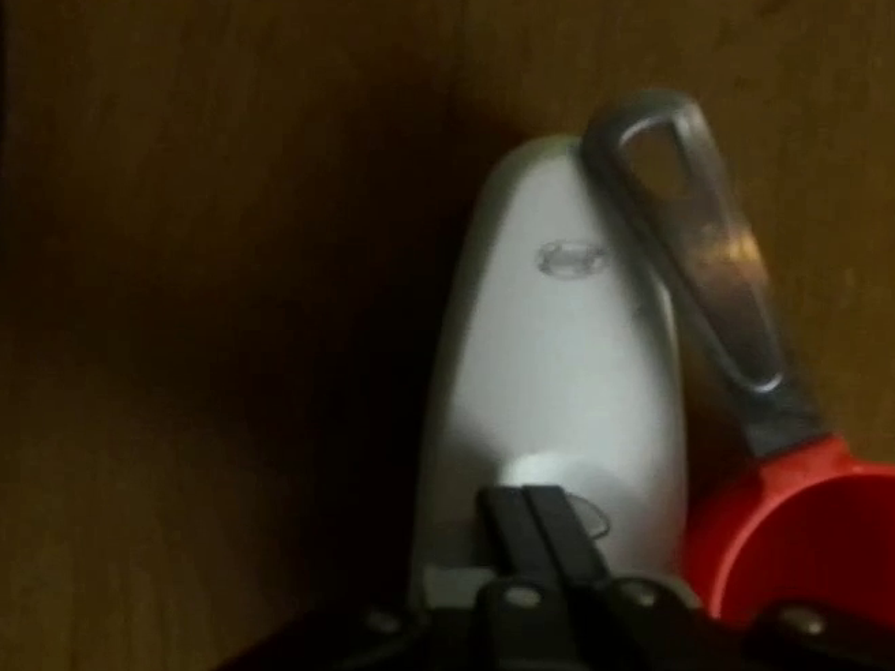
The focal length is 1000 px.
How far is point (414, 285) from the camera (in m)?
0.198
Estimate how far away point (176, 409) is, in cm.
20.2
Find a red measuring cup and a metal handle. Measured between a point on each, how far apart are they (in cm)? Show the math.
Red measuring cup: at (832, 529), depth ~ 18.5 cm
Metal handle: at (686, 220), depth ~ 16.7 cm
Difference in the image plane ~ 6.3 cm
Depth difference = 18.5 - 16.7 = 1.8 cm
Total distance = sqrt(difference in the image plane**2 + depth difference**2) = sqrt(6.3**2 + 1.8**2) = 6.6 cm
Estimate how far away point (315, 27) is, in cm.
19.5
